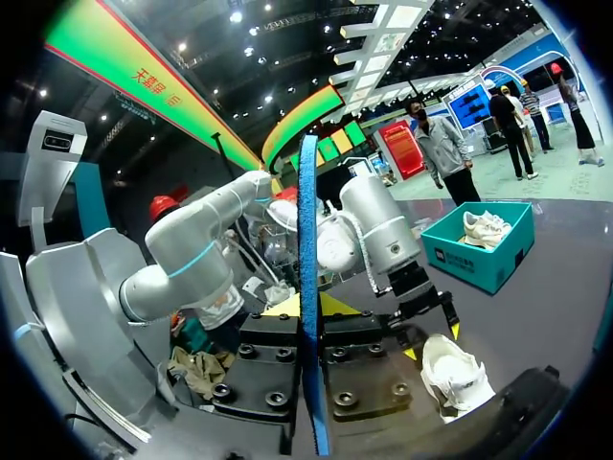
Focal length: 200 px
What's the range from the camera to point (467, 126)? Roughly is fine. Tell me briefly.
The depth at point (467, 126) is 5.2m.
Compare the depth of point (338, 124) and point (231, 112). Which is farther? Use a full sentence.
Of point (338, 124) and point (231, 112), the one farther from the camera is point (338, 124).
What is the depth separation between point (478, 164) and point (271, 118), the farther of the two? Roughly is fine. Use a full sentence.
The distance from the camera to point (271, 118) exceeds that to point (478, 164) by 3.4m.
Work out how far point (296, 77) is from the camera's viewpoint. Roughly is fine. Tell me briefly.
The camera is separated from point (296, 77) by 5.7m.
Give me the range from the camera to point (174, 102). Roughly is fine. Tell me briefly.
The depth of point (174, 102) is 4.1m.
